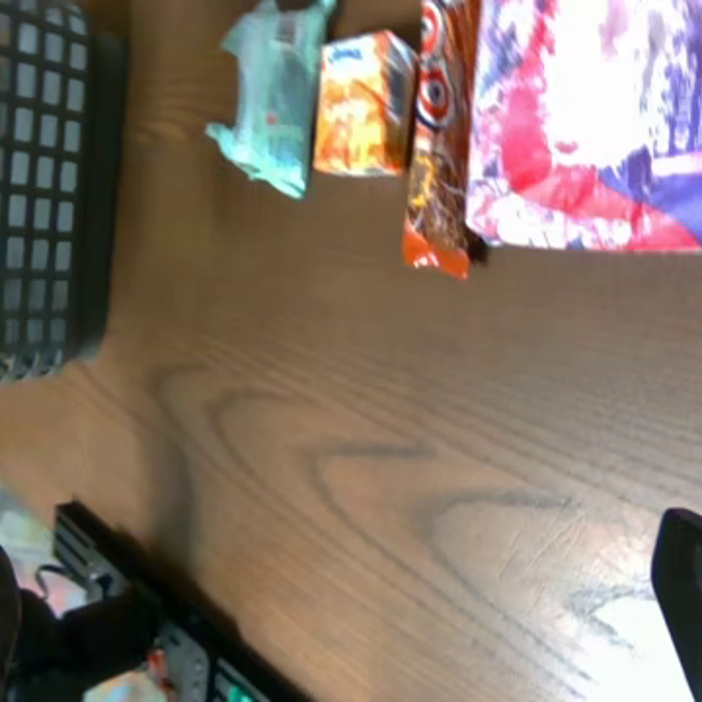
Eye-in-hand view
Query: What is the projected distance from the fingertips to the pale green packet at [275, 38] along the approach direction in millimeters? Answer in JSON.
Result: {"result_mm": 363}
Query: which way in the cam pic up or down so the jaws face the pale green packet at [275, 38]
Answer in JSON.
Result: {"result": "up"}
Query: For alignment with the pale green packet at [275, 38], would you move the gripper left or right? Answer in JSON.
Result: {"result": "left"}
